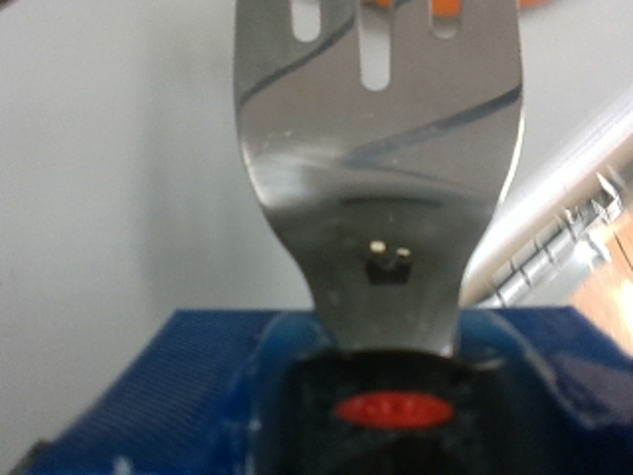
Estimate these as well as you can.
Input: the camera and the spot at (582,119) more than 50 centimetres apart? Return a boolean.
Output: false
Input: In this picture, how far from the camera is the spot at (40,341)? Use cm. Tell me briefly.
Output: The z-distance from the camera to the spot at (40,341) is 18.4 centimetres.
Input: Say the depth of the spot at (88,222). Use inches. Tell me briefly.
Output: Along the camera's viewing axis, the spot at (88,222) is 7.6 inches out.
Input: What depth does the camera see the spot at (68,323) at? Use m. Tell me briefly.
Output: The spot at (68,323) has a depth from the camera of 0.185 metres.
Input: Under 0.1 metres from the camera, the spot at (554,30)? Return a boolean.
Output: false
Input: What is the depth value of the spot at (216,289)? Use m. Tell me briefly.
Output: The spot at (216,289) is at a depth of 0.189 metres.
